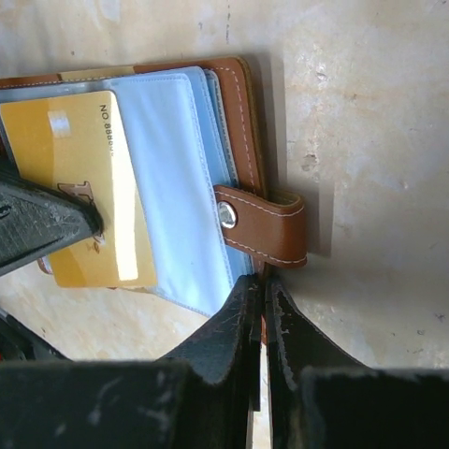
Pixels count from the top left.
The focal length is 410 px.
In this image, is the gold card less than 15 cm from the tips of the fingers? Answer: Yes
